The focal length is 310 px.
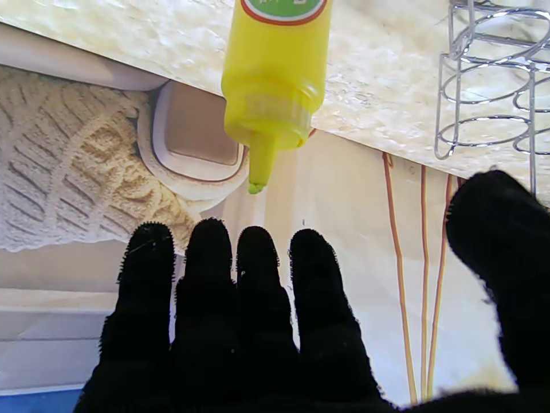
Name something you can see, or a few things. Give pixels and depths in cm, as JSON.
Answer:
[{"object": "yellow squeeze bottle", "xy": [273, 75], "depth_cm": 12.5}]

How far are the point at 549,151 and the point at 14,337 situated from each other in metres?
0.650

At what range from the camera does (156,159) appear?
0.335m

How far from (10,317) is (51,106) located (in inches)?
7.47

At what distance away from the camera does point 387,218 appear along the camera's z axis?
49.4cm

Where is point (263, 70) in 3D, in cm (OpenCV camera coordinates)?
(-0.5, -5.4, 12.5)

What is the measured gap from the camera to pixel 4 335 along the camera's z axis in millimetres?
250

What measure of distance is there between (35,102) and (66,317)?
199 millimetres

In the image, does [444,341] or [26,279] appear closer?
[26,279]

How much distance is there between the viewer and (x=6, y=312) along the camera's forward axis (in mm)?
253

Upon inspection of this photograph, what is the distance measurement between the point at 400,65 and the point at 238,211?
0.225 m

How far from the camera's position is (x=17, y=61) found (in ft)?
0.980

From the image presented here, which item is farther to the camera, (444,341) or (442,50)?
(444,341)

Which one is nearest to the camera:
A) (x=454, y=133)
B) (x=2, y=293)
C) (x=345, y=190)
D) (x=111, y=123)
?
(x=2, y=293)

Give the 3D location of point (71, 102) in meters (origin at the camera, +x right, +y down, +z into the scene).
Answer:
(-0.200, -0.103, 0.312)

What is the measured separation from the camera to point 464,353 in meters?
0.549

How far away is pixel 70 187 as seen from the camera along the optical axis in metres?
0.292

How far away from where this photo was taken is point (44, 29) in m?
0.303
